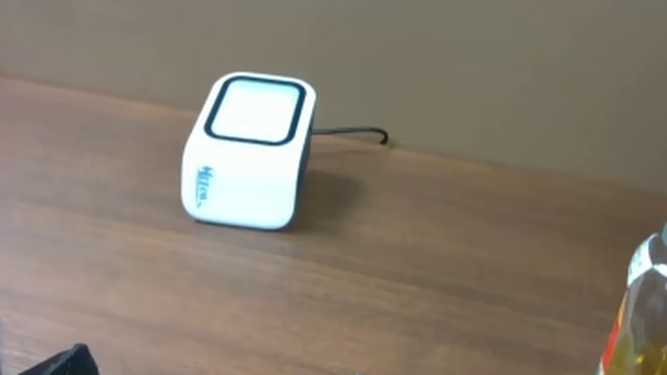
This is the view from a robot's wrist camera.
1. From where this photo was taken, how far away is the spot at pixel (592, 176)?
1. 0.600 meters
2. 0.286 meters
1. 0.600 meters
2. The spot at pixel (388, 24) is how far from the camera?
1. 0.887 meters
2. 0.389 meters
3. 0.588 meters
3. 0.588 meters
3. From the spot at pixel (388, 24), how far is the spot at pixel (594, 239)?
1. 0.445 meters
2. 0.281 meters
2. 0.281 meters
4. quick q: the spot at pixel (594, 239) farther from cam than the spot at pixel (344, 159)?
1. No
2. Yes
1. No
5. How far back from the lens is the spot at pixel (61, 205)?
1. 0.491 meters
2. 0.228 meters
1. 0.491 meters
